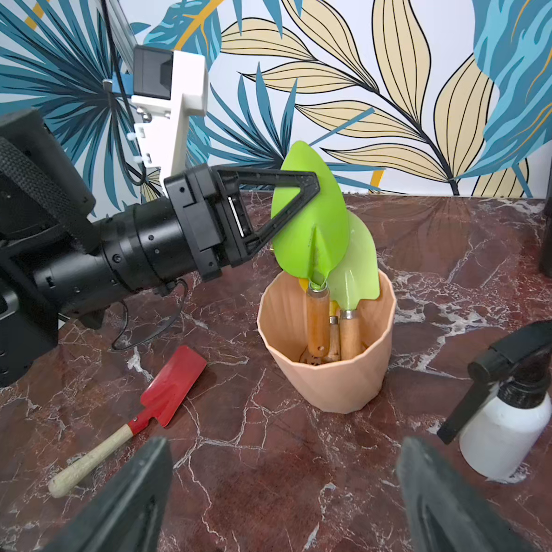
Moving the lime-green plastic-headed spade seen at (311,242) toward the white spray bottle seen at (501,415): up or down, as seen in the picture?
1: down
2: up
1
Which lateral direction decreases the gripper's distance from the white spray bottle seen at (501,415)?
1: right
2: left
1
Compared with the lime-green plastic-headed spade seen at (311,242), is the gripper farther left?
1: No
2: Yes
2
